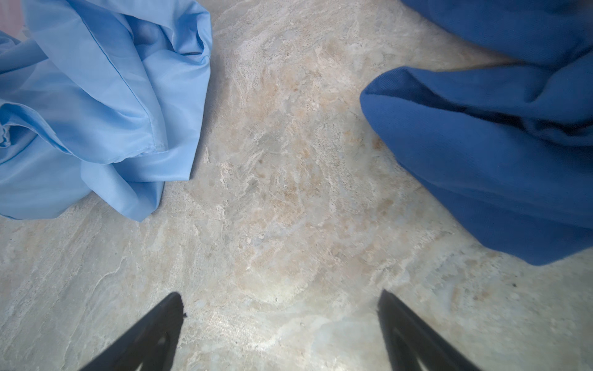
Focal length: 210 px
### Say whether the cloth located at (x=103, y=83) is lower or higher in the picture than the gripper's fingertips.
Higher

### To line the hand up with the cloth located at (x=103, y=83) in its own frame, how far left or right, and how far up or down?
Left 17.1 cm, up 8.0 cm

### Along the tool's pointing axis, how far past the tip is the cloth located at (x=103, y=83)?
About 16.1 cm

